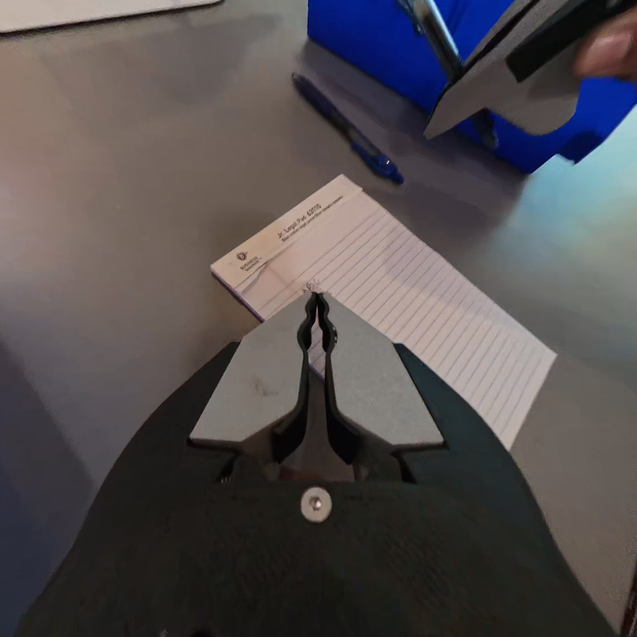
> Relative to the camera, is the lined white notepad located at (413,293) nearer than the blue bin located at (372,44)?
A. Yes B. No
A.
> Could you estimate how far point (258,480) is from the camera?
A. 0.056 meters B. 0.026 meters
A.
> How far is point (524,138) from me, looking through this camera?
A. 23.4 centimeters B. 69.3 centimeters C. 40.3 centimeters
A.
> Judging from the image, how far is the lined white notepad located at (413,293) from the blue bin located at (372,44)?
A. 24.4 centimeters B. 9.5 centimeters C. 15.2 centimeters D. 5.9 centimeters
A.
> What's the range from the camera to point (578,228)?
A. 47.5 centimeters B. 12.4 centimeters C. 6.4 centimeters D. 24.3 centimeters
D.
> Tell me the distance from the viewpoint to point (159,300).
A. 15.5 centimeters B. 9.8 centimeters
A.
